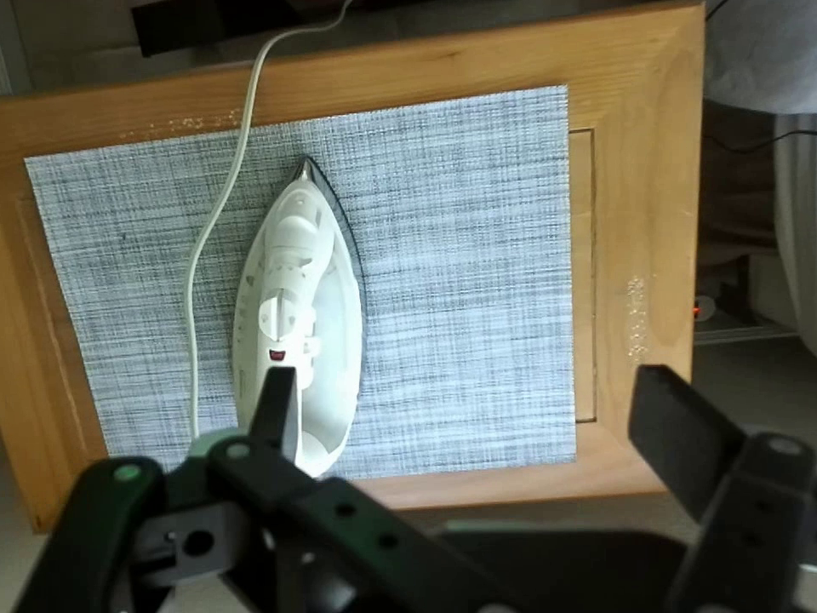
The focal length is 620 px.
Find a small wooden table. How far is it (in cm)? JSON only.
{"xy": [651, 214], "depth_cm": 50.9}
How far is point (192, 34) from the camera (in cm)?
99.0
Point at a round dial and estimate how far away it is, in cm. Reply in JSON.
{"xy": [277, 314], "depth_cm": 42.1}
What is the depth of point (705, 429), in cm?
12.8
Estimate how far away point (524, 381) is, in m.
0.559
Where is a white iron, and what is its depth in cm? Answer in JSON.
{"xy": [291, 282], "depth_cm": 43.1}
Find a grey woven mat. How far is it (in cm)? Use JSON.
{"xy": [465, 254], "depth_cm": 52.9}
